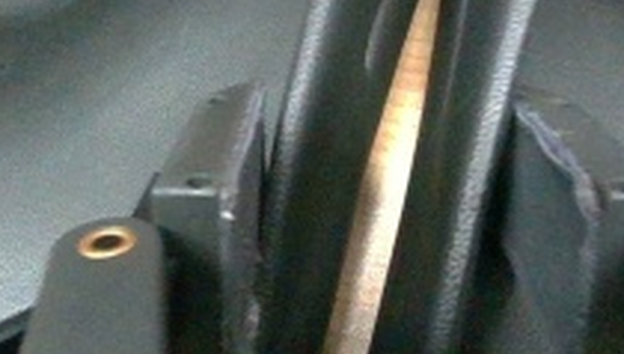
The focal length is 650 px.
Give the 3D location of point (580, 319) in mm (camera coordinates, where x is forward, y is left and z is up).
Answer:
(73, -30, -16)

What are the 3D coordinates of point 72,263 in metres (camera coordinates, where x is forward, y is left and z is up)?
(0.064, 0.023, -0.008)

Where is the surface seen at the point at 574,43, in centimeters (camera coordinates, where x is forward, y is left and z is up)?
(14.0, -5.8, 3.0)

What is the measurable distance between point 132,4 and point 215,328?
11.1 centimetres

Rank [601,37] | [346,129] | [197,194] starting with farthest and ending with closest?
[601,37]
[346,129]
[197,194]

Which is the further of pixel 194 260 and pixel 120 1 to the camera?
pixel 120 1

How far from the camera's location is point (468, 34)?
9.3 centimetres

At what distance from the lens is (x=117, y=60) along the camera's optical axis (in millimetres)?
156

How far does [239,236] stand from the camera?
0.246 ft

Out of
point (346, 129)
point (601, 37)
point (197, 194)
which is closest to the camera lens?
point (197, 194)

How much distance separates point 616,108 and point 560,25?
2.5 centimetres

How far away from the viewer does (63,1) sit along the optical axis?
16.1 centimetres

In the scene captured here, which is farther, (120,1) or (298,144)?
(120,1)

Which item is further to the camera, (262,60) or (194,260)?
(262,60)

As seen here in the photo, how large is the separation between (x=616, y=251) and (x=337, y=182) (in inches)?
1.54

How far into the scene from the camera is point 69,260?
0.212 feet

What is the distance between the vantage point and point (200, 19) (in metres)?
0.157

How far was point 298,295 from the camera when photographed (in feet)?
0.306

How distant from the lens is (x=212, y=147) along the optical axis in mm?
80

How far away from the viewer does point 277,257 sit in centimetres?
8.8

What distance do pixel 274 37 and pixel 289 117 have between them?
6.6 cm

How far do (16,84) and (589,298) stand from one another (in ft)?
0.444
